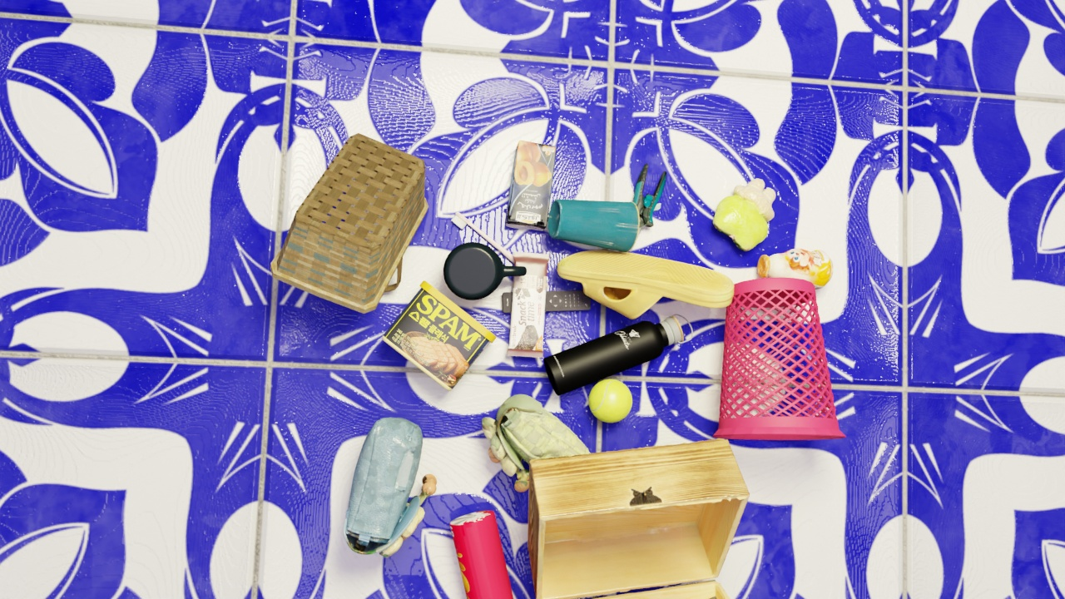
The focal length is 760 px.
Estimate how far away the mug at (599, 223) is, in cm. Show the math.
Endpoints: (547, 222), (640, 227)
Real span ≈ 14.0 cm
Span in the image = sqrt((640 - 547)^2 + (227 - 222)^2) = 93 px
Distance = focal length * real span / span in the image = 760 * 14.0 / 93 = 114.4 cm
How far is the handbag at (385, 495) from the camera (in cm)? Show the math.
Endpoints: (407, 420), (380, 554)
Real span ≈ 19.5 cm
Span in the image = sqrt((407 - 380)^2 + (554 - 420)^2) = 137 px
Distance = focal length * real span / span in the image = 760 * 19.5 / 137 = 108.2 cm
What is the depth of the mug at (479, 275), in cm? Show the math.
Endpoints: (443, 270), (526, 270)
Real span ≈ 12.3 cm
Span in the image = 526 - 443 = 83 px
Distance = focal length * real span / span in the image = 760 * 12.3 / 83 = 112.6 cm
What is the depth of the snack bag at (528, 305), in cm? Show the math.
Endpoints: (532, 253), (524, 357)
Real span ≈ 15.8 cm
Span in the image = sqrt((532 - 524)^2 + (357 - 253)^2) = 104 px
Distance = focal length * real span / span in the image = 760 * 15.8 / 104 = 115.5 cm
